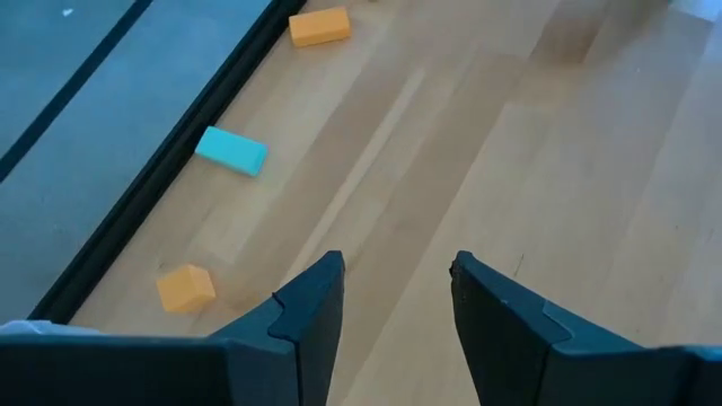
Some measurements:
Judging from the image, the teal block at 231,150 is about 0.066 metres long.
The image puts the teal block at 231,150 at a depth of 0.343 metres.
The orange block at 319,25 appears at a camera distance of 0.378 metres.
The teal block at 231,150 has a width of 0.031 metres.
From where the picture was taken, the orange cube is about 0.291 metres away.
